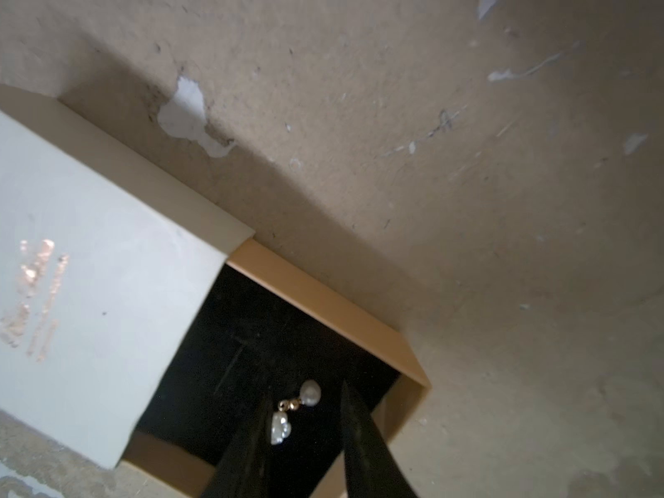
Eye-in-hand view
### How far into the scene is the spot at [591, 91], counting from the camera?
10.8 centimeters

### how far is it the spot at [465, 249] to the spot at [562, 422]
9.3 centimeters

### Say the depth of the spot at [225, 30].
9.6 centimeters

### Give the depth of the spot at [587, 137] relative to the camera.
11.1 centimeters

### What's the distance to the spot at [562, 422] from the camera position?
14.0 centimeters

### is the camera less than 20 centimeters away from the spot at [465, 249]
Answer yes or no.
Yes

